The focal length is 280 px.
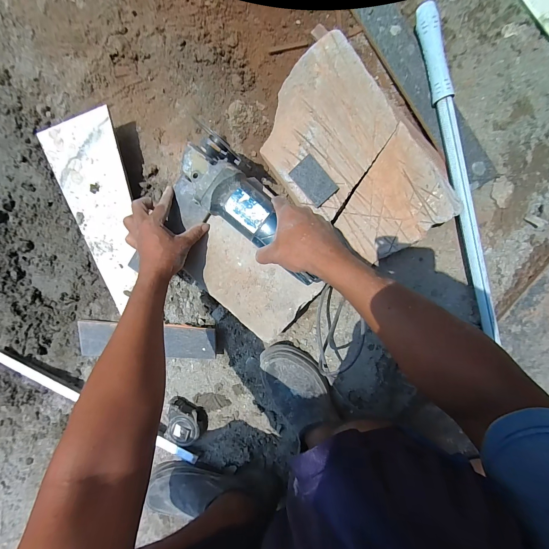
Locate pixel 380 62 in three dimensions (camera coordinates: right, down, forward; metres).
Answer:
(0.187, -0.375, 0.489)

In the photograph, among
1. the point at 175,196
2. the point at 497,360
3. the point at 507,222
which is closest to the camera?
the point at 497,360

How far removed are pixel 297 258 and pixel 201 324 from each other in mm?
308

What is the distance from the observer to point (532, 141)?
1.541 feet

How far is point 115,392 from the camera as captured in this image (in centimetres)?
28.2

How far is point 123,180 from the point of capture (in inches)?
19.96

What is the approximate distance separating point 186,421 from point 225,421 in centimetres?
8.0

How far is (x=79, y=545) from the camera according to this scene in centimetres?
19.9

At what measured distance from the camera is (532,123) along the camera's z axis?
462mm

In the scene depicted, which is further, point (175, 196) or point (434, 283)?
point (434, 283)

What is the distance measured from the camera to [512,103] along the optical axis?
0.460 m

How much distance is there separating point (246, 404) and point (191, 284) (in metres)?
0.274

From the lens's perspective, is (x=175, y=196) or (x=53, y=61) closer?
(x=175, y=196)

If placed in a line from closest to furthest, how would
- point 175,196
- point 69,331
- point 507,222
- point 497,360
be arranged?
point 497,360
point 175,196
point 507,222
point 69,331

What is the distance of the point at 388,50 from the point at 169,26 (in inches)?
15.70

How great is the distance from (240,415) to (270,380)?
133mm

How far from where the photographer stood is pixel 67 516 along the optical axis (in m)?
0.212

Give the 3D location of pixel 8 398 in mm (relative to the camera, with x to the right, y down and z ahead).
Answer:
(-580, 271, 603)

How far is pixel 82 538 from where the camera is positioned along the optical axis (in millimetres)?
203

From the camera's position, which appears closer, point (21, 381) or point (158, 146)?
point (158, 146)

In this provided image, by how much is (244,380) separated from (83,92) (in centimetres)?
64.5

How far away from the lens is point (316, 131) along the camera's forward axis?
434 mm

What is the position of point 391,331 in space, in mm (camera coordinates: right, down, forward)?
(124, 60, 292)
